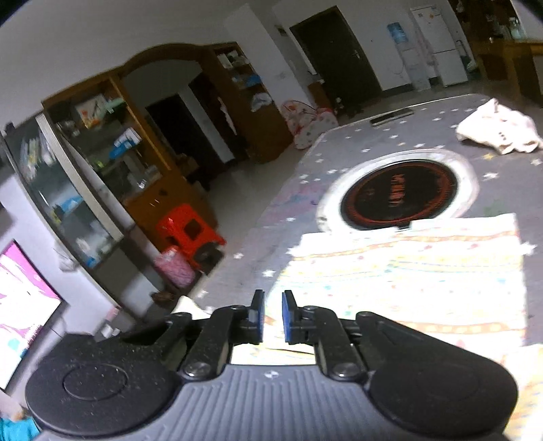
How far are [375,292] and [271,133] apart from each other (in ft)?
13.23

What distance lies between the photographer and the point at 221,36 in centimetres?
320.5

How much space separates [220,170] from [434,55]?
15.061ft

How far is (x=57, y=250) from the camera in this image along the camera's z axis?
1405mm

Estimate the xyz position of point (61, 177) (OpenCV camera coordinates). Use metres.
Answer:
(-1.475, -0.400, 1.290)

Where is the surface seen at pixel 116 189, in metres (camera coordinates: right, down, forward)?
(-1.413, -0.417, 1.978)

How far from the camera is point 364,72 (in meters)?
3.73

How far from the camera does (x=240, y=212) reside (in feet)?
9.14

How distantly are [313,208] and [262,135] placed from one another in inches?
142.60

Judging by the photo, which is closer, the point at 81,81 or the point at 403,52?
the point at 81,81

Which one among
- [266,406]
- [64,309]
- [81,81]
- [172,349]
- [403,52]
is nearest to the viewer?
[266,406]

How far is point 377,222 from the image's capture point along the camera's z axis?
15.06 inches

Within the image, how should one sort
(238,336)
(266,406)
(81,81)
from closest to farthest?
(266,406), (238,336), (81,81)

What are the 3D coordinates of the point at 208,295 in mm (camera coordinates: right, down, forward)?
(-119, 116, 463)

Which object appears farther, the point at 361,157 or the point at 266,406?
the point at 361,157

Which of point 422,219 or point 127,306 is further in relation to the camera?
point 127,306

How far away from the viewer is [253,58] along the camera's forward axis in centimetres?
352.0

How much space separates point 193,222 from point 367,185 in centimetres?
183.9

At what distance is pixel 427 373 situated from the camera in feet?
0.15

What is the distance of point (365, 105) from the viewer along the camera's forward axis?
13.104ft

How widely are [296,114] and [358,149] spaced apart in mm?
3693

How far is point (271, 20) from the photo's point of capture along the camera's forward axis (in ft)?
10.87

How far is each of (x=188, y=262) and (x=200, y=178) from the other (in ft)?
9.73
